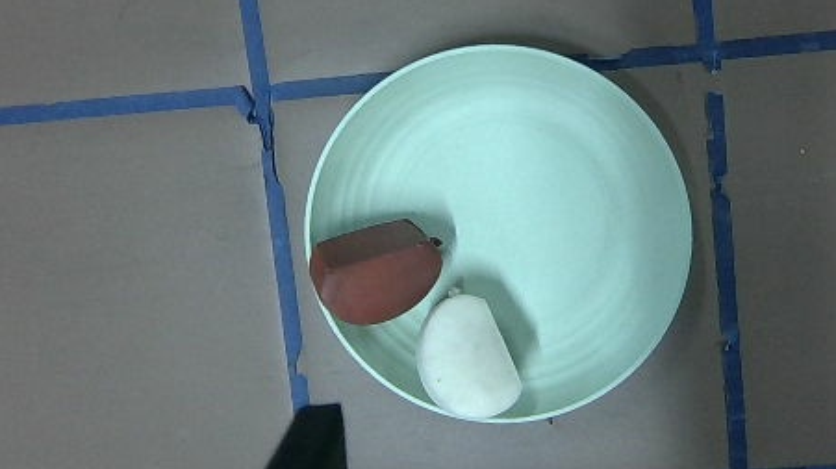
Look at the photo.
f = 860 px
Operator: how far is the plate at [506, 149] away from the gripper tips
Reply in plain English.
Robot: Close to 12.0 inches.
